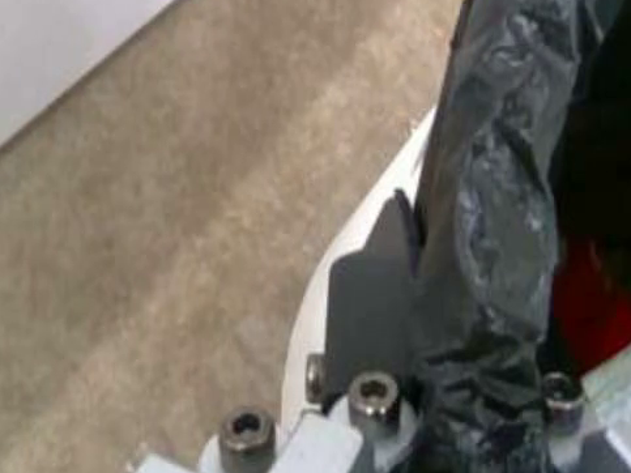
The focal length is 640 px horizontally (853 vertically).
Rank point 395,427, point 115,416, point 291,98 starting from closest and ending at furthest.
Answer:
point 395,427, point 115,416, point 291,98

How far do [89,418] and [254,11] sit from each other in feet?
1.076

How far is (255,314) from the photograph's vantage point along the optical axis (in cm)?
50.5

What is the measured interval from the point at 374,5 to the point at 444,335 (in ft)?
2.014

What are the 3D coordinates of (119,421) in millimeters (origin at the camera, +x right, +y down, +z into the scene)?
(-134, 95, 452)

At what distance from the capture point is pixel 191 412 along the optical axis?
46.5cm

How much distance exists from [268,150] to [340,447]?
0.492 m

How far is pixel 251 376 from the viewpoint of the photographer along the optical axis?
486 mm

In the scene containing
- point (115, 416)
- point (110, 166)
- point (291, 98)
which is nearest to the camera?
point (115, 416)

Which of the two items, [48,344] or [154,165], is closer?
[48,344]

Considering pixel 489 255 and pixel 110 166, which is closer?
pixel 489 255

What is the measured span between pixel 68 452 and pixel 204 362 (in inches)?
3.95

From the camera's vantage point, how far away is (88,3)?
1.669 feet

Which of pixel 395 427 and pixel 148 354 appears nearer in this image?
pixel 395 427

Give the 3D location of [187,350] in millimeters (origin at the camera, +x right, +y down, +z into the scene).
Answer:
(-93, 63, 482)

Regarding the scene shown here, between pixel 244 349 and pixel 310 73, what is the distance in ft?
0.734

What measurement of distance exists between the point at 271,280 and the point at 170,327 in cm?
8.4

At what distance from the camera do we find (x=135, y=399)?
18.10 inches

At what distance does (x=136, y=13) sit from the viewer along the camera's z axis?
55.9cm

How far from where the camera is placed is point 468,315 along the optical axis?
89 mm

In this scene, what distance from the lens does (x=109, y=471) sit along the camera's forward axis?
0.438m

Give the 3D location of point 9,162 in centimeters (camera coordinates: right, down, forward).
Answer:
(-23.3, -4.3, 50.9)

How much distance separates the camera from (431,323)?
0.093m
